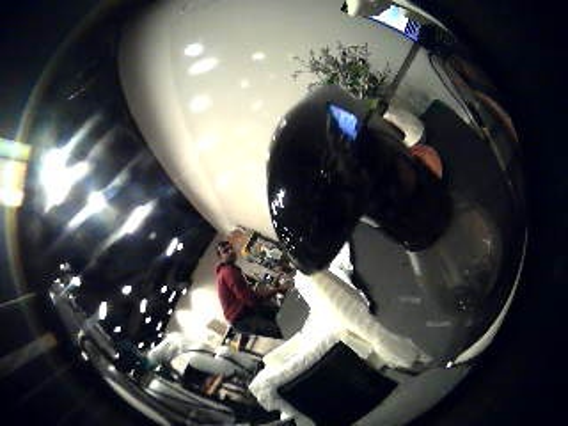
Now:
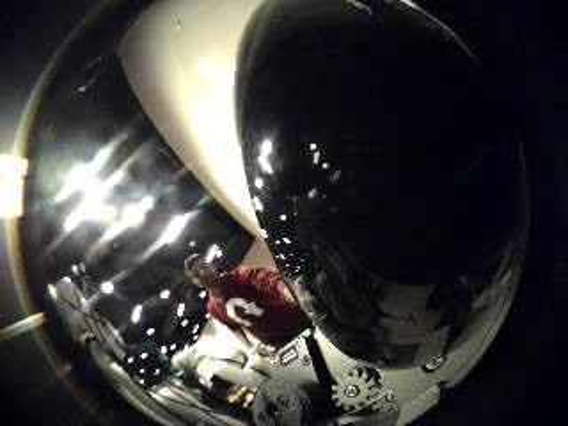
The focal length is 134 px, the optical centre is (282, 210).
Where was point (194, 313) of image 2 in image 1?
[156, 309]
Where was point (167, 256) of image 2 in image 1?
[128, 248]
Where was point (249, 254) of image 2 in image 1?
[210, 249]
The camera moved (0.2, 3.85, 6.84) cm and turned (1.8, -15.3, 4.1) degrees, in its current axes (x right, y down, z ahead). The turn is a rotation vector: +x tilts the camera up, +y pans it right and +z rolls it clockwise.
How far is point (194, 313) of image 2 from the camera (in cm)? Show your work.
In image 1: (156, 309)
Lens distortion: too large to triangulate
Depth by eye ≈ 370.4 cm
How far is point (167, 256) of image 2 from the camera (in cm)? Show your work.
In image 1: (128, 248)
Lens distortion: too large to triangulate
Depth by eye ≈ 274.1 cm
